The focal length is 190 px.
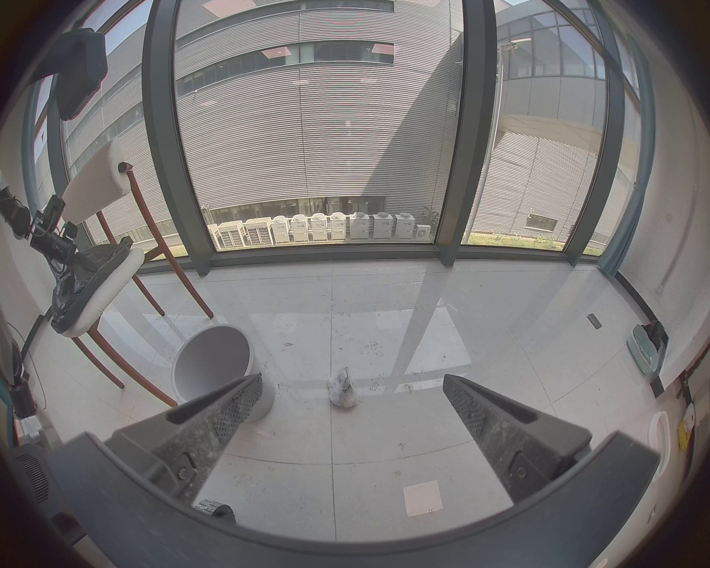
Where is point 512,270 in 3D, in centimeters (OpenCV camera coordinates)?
(101.9, -9.3, 101.6)

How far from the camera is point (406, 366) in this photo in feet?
2.034

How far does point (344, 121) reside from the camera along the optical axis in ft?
2.211

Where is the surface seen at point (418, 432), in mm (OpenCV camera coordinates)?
(184, 425, 453)

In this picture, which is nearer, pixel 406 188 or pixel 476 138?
pixel 476 138

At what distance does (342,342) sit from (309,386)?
19.8 centimetres

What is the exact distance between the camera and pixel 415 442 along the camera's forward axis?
432mm

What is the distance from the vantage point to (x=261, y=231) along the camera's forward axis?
100.3 cm

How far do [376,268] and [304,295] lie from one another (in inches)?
16.09

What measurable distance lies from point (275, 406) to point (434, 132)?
1256mm

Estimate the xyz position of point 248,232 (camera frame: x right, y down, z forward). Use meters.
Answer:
(-0.605, -0.301, 0.994)

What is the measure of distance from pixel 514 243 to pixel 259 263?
1.692m

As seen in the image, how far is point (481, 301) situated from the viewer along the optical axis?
2.713 ft

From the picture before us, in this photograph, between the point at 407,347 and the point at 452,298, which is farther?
the point at 452,298

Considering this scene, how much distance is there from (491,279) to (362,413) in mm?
957

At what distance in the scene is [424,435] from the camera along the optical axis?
0.445m

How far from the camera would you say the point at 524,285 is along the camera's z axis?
35.72 inches

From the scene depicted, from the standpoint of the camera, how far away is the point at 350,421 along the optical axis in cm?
48.7

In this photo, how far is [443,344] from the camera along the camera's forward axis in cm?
67.7

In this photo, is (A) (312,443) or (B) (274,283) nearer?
(A) (312,443)

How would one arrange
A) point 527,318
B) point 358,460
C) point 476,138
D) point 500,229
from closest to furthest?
point 358,460
point 476,138
point 527,318
point 500,229

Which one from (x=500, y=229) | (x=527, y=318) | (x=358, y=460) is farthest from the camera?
(x=500, y=229)

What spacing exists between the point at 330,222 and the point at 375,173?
0.343 m
